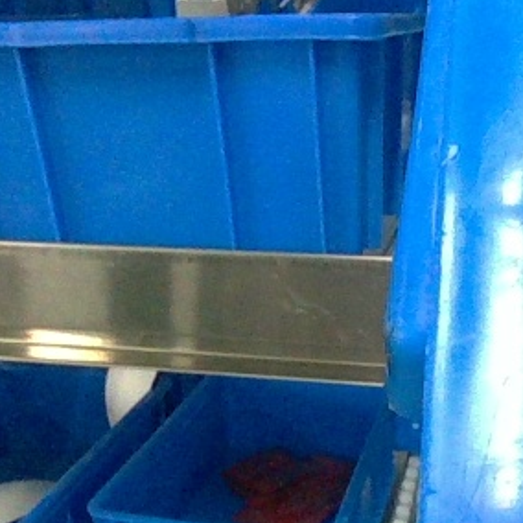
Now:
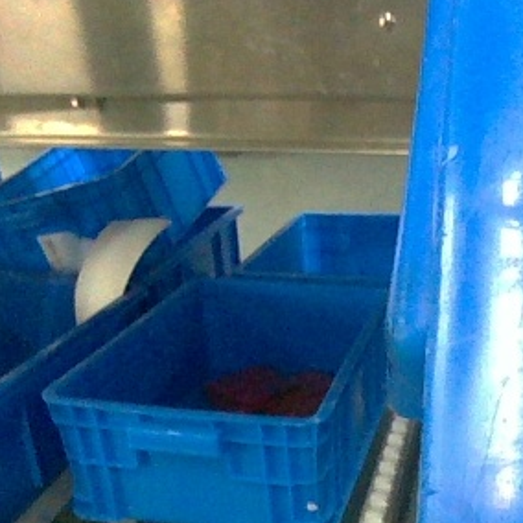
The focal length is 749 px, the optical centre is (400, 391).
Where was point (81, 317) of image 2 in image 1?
[113, 411]
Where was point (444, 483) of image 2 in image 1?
moved
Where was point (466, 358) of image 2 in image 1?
moved
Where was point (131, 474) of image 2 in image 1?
out of view
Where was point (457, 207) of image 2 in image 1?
moved
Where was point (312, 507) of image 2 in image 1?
out of view
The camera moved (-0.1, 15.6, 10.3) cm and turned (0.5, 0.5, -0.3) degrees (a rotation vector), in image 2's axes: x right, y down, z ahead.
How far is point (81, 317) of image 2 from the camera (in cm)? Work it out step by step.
Match in image 1: (113, 411)
Lens distortion: small
Without the rotation = (113, 411) rotated by (-0.5, -0.5, 0.3) degrees = (105, 416)
Disparity in y = 416 - 317 = 99 px
Pixels from centre = 416 - 391 = 25 px
Depth = (focal length * move down - pixels from centre * move ahead) / disparity = (749 * 15.6 - 25 * 10.3) / 99 = (11684.4 - 257.5) / 99 = 11426.9 / 99 = 115.4 cm
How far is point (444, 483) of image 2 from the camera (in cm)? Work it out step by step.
Match in image 1: it moved, so can't triangulate
Depth: about 7.2 cm
